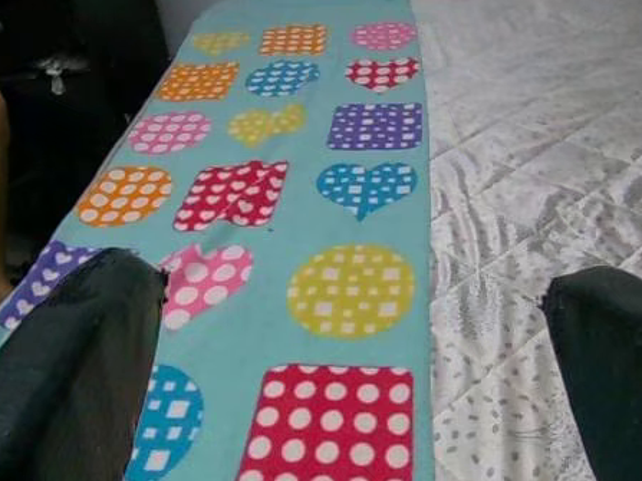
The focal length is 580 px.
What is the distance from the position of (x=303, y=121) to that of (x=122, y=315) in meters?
0.821

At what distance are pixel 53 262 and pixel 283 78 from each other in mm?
510

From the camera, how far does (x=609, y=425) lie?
0.278ft

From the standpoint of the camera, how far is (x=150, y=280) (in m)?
0.094

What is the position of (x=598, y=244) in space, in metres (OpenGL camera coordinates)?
(0.289, -0.005, -0.613)

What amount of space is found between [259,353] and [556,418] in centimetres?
25.9

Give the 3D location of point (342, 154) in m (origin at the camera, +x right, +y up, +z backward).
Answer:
(0.028, 0.117, -0.798)

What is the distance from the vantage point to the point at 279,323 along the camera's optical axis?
56.6 centimetres

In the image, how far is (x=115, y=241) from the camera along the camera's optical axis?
0.693 metres

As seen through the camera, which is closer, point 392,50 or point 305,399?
point 305,399

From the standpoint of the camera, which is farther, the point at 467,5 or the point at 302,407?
the point at 467,5

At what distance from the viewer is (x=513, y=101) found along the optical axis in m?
0.873

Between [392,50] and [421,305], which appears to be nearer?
[421,305]

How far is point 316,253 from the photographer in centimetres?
64.3

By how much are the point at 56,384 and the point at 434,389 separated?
46.5 centimetres

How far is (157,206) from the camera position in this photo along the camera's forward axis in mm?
742

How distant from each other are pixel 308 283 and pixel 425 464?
0.229 meters

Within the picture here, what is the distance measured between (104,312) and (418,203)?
0.640 meters

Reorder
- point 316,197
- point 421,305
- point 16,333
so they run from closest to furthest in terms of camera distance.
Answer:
point 16,333 < point 421,305 < point 316,197

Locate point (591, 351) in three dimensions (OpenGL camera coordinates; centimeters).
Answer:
(4.1, -1.7, -8.9)

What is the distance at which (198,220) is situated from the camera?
712 mm

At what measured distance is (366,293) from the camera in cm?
58.6

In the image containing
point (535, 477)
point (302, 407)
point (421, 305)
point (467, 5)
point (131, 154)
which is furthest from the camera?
point (467, 5)
